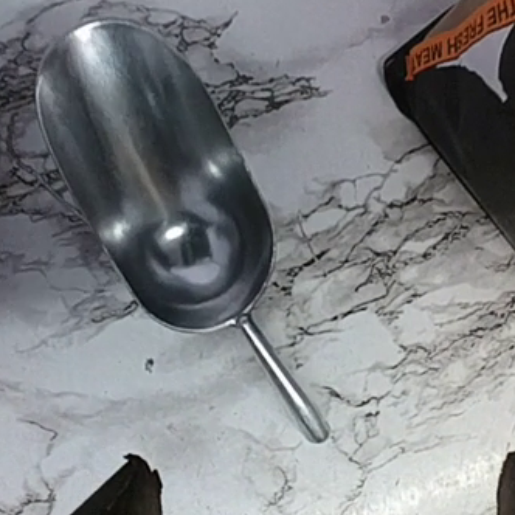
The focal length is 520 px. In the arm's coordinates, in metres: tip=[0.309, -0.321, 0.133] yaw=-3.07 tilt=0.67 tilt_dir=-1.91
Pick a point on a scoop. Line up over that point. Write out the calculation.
Scoop: at (152, 166)
Spot straight below the gripper: (241, 393)
Offset right in the image ≈ -0.036 m
Offset up in the image ≈ 0.083 m
Image right, in the arm's axes = (cos(yaw), sin(yaw)) = (cos(-3.07), sin(-3.07)) = (-0.997, -0.072)
Image up, in the arm's axes = (-sin(yaw), cos(yaw)) = (0.072, -0.997)
Move = offset right × image right + offset up × image up = -0.036 × (-0.997, -0.072) + 0.083 × (0.072, -0.997) = (0.042, -0.080) m
Goal = tip + move = (0.309, -0.321) + (0.042, -0.080) = (0.351, -0.401) m
Distance to move = √(0.042² + (-0.080)²) = 0.090 m
Already lined up (within 0.02 m)? 0.090 ≥ 0.02, so no
